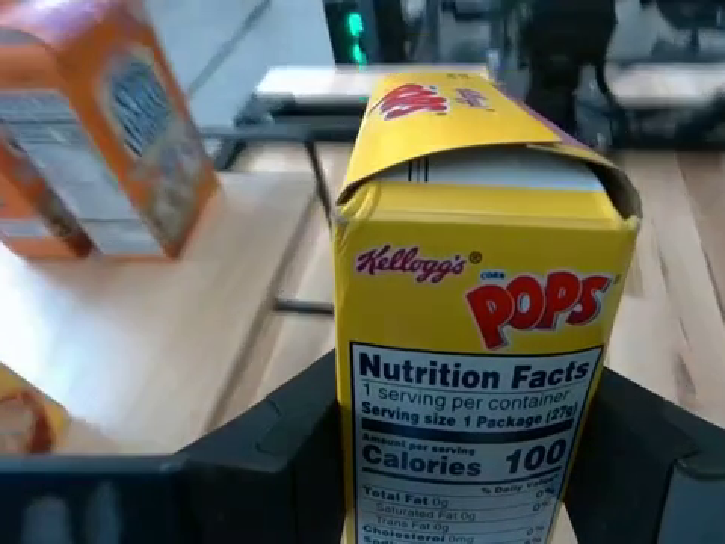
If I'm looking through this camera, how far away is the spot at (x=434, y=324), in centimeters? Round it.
7 cm.
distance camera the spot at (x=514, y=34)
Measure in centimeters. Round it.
47 cm.
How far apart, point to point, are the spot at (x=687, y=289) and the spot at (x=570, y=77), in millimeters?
240 mm.
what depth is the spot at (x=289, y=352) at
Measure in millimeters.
406 mm.
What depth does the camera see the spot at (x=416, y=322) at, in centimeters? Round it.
7 cm.
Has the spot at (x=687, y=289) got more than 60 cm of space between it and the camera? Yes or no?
No.
